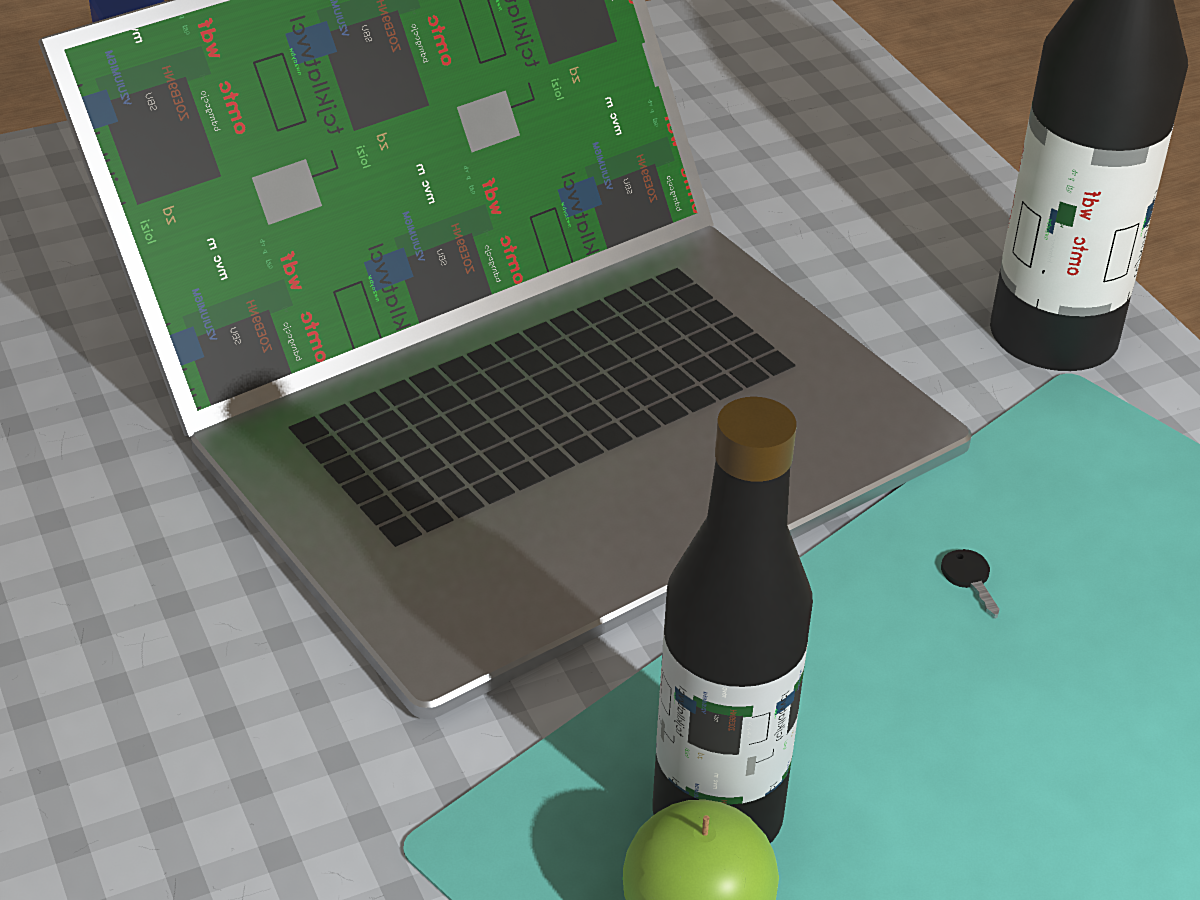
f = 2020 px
Question: In the actual world, the laptop located at (457, 312) is how far from the spot at (292, 113) (m)? Answer in JSON.
Answer: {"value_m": 0.147}

Question: Camera-to-key located at (970, 575) range (m)? Answer in JSON.
Answer: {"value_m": 1.032}

Question: Okay, the bottle located at (736, 630) versus the spot at (116, 131): which one's closer to the camera? Answer in JSON.
Answer: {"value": "bottle located at (736, 630)"}

Question: checking depth order, the spot at (738, 571) or the spot at (494, 279) nearer the camera? Answer in JSON.
Answer: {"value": "spot at (738, 571)"}

Question: Estimate how far from the lens the laptop located at (457, 312) is. [m] Answer in JSON.
Answer: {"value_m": 1.163}

Question: I'd like the distance from the camera to the spot at (348, 151). [m] Answer in JSON.
Answer: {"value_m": 1.126}

